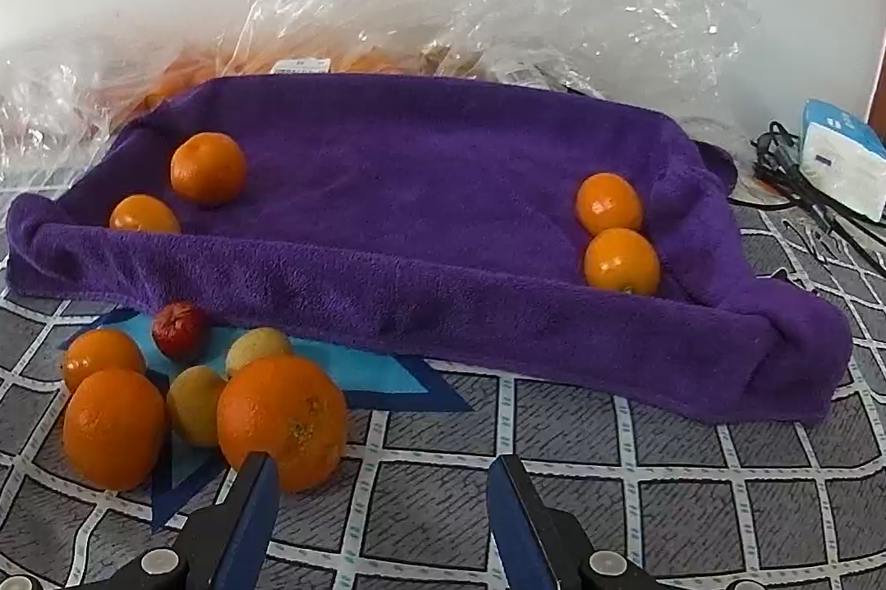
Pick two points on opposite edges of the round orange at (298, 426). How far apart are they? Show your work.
Physical size ≈ 3.8 cm
Edge pixels: (222, 392), (342, 446)
Apparent size = √((342 − 222)² + (446 − 392)²) = 132 px
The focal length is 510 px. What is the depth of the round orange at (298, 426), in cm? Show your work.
Distance = focal length × physical size / apparent size = 510 × 3.8 / 132 = 14.7 cm
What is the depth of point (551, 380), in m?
0.174
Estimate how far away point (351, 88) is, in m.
0.317
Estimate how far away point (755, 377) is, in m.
0.147
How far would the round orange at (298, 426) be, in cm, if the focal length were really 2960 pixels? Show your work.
Distance = focal length × physical size / apparent size = 2960 × 3.8 / 132 = 85.2 cm
